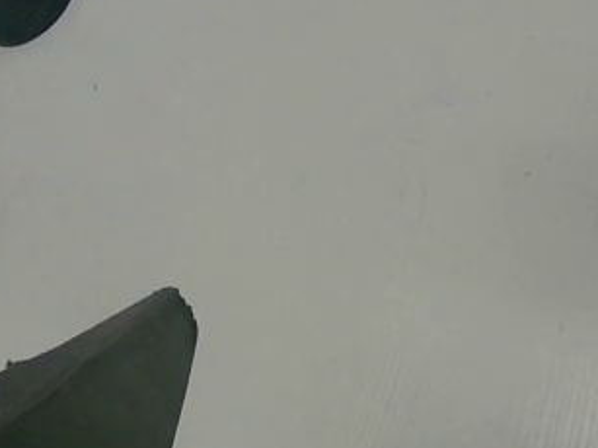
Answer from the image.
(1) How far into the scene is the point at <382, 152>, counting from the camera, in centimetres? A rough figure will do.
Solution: Approximately 52 centimetres.
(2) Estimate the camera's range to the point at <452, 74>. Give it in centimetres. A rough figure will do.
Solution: Approximately 52 centimetres.
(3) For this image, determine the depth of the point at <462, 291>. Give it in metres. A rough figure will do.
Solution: Approximately 0.46 metres.
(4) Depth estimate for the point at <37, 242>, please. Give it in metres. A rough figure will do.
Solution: Approximately 0.64 metres.
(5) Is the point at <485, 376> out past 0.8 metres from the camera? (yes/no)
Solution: No.
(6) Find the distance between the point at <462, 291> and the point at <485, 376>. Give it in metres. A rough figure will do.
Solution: Approximately 0.05 metres.
